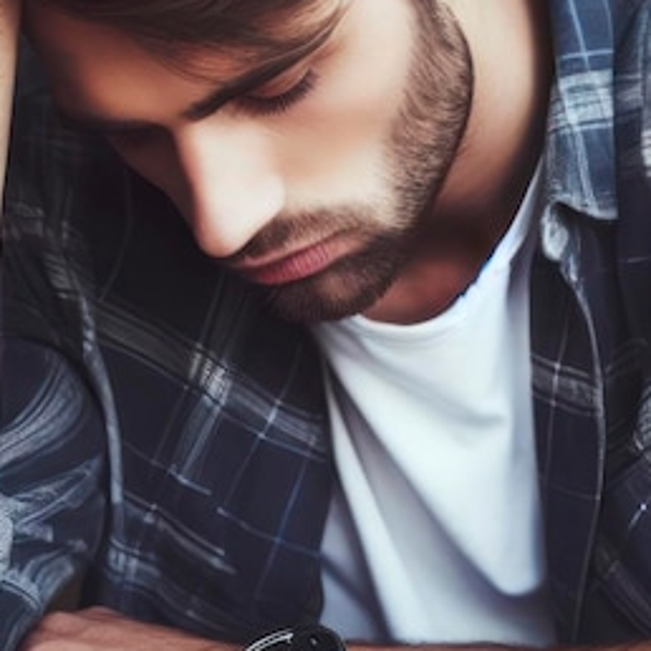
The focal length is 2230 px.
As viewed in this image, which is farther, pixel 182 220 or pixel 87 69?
pixel 182 220

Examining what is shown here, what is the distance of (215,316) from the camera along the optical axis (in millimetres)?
1420

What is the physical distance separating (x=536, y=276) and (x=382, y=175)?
0.38ft

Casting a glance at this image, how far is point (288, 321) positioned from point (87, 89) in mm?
261

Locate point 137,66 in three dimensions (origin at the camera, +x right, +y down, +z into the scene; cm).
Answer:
(-10, -14, 118)

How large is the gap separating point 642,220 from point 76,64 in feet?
1.10

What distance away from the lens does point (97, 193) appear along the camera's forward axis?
4.76 feet

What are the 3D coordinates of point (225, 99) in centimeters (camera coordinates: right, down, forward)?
(-5, -12, 119)

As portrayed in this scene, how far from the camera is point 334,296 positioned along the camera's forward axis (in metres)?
1.28

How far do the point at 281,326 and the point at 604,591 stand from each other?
0.27 m

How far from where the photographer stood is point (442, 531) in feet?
4.62

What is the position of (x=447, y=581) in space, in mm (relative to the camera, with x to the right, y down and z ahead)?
(78, 162, 1416)

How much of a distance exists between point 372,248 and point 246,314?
0.17m

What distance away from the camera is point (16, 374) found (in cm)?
139

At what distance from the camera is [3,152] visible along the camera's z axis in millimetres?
1271

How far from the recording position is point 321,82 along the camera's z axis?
4.01 ft

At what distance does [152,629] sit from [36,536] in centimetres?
13

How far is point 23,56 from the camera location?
5.26 feet

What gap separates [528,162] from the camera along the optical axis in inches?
55.5

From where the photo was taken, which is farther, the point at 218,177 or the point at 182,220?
the point at 182,220
